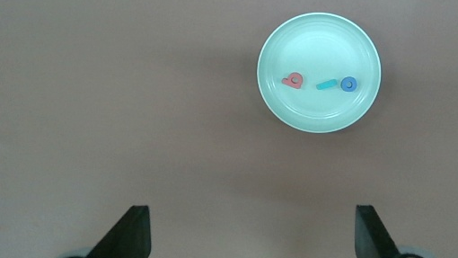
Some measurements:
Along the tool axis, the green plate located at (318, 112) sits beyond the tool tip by 17 in.
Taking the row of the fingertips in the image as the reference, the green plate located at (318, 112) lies above it.
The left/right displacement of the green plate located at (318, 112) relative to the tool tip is 3 in right.
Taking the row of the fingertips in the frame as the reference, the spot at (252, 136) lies above it.
